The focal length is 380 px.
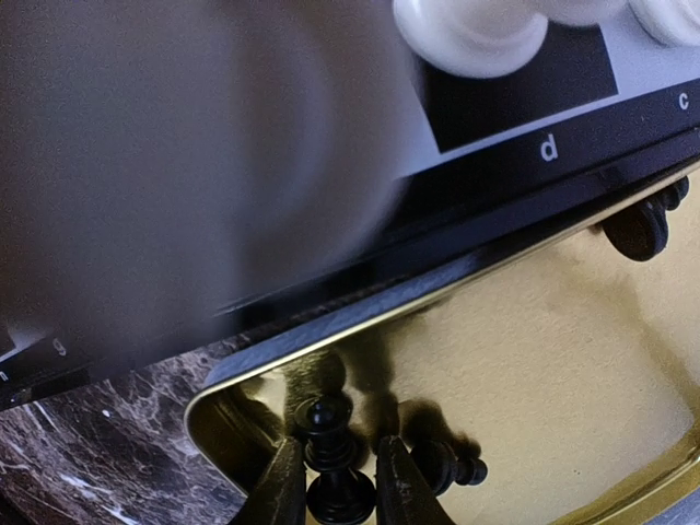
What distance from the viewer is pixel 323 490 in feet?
0.257

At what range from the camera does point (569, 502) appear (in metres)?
0.110

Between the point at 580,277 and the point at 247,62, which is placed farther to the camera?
the point at 580,277

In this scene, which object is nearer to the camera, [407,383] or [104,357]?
[104,357]

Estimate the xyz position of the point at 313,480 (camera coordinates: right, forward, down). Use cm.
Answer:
(-0.7, 8.7, 5.7)

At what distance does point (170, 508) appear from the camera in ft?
0.370

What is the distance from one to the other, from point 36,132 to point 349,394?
82 millimetres

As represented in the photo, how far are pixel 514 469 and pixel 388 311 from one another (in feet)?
0.278

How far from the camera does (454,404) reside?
8.5 cm

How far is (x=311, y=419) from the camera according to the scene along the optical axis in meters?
0.080

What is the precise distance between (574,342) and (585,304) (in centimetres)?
1.1

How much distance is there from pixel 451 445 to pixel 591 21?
0.100 meters

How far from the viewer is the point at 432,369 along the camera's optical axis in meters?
0.080

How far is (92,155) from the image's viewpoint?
46 mm

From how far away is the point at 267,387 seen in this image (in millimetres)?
82

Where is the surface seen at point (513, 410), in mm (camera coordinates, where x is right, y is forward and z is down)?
(46, 86, 39)
